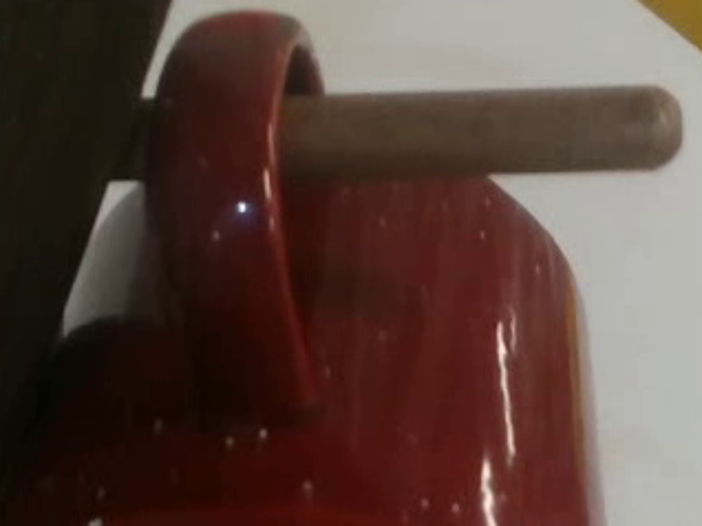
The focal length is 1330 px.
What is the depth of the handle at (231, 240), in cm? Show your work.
Actual span: about 4.8 cm
Edge pixels: (228, 414), (237, 14)
Apparent span = sqrt((237 - 228)^2 + (414 - 14)^2) = 400 px
Depth = focal length * actual span / apparent span = 1330 * 4.8 / 400 = 16.0 cm
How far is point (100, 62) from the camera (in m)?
0.14
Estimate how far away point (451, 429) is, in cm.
16.1
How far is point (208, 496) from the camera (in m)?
0.15
